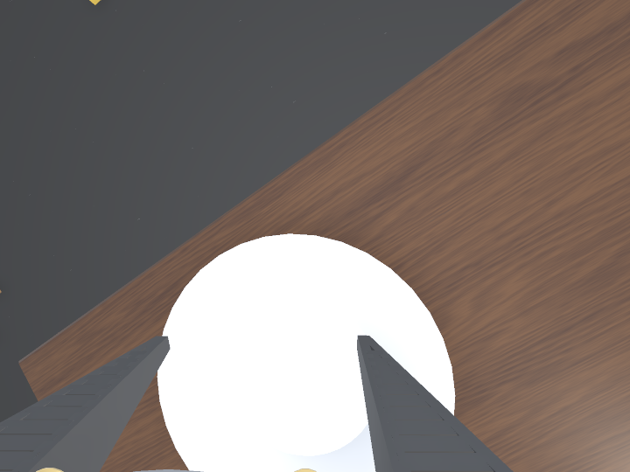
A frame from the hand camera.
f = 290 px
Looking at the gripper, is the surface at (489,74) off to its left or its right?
right

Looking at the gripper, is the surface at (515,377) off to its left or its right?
right

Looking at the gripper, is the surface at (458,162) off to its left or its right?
right

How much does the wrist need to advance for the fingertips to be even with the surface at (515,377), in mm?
45 millimeters

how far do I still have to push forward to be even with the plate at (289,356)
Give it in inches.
2.4 inches

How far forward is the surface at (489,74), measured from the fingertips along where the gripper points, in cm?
9.7 centimeters

